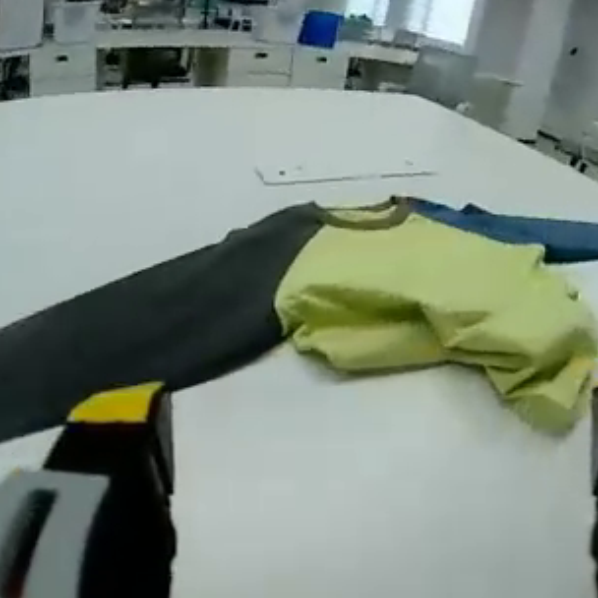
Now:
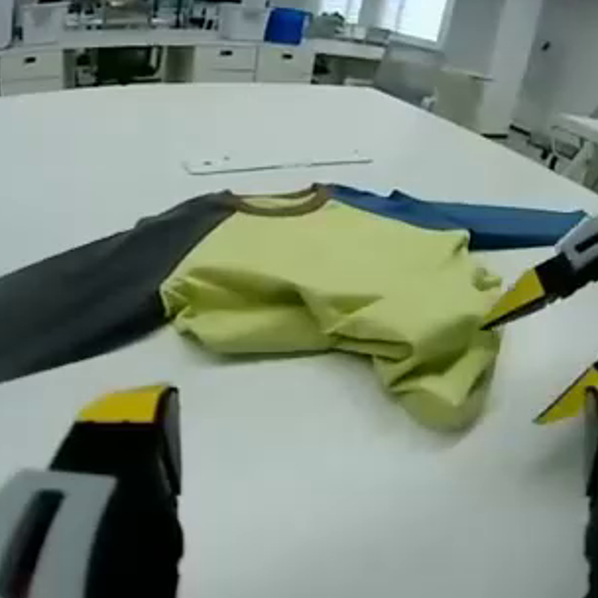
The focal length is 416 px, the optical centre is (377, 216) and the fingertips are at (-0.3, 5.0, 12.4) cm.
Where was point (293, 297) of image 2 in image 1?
[410, 312]
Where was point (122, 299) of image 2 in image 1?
[235, 319]
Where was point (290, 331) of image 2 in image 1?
[411, 346]
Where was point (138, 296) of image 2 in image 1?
[253, 314]
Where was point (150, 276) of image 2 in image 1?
[260, 293]
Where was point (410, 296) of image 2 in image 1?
[523, 309]
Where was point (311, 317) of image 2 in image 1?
[431, 332]
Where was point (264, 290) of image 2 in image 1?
[380, 306]
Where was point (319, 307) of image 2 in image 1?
[440, 322]
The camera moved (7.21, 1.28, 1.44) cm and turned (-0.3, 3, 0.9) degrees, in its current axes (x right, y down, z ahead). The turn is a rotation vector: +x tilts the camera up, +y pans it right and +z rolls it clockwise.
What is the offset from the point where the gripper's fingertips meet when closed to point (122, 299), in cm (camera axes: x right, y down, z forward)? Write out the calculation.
Same point in image 1: (235, 319)
Lens distortion: too large to triangulate
Estimated depth ≈ 27.2 cm
Right of the camera ≈ -19.6 cm
Down from the camera ≈ 6.4 cm
From the fingertips = (right, down, depth) − fingertips = (-19.6, 6.4, 27.2) − (-0.3, 5.0, 12.4) = (-19.3, 1.4, 14.8) cm
Between the fingers? no
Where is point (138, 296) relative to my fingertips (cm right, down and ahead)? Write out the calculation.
Same point in image 1: (253, 314)
Lens distortion: too large to triangulate
Estimated depth ≈ 27.8 cm
Right of the camera ≈ -18.4 cm
Down from the camera ≈ 6.1 cm
From the fingertips = (right, down, depth) − fingertips = (-18.4, 6.1, 27.8) − (-0.3, 5.0, 12.4) = (-18.1, 1.1, 15.4) cm
Between the fingers? no
